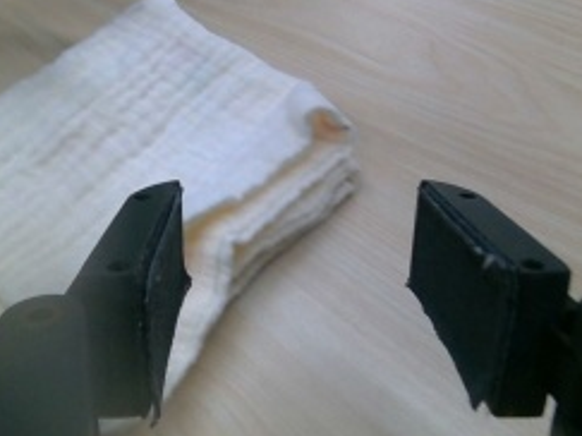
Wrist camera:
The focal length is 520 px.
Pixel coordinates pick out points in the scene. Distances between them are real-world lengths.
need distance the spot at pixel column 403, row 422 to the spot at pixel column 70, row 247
129 mm
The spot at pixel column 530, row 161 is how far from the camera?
192 mm
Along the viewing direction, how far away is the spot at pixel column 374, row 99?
217 mm
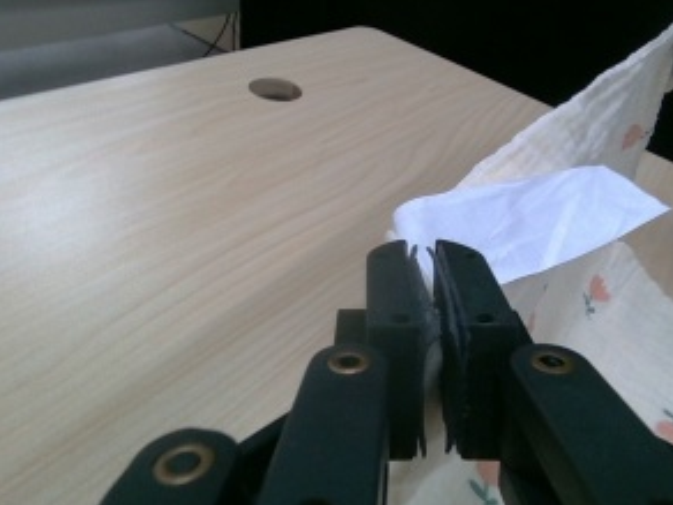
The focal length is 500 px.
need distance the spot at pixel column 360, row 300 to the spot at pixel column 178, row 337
98 mm
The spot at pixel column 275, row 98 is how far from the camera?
456 mm
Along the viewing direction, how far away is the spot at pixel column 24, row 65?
1454 mm
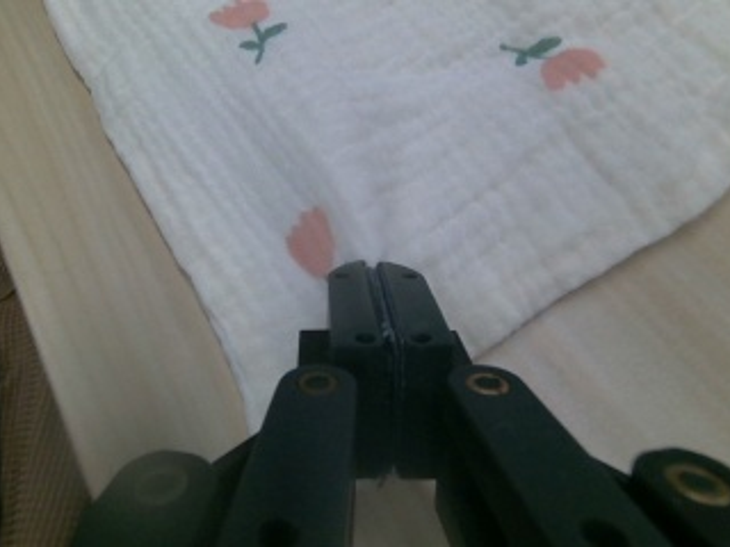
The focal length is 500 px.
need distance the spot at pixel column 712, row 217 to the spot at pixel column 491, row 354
70 mm
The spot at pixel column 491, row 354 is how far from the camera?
99 mm
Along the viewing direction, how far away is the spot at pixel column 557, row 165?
130 mm
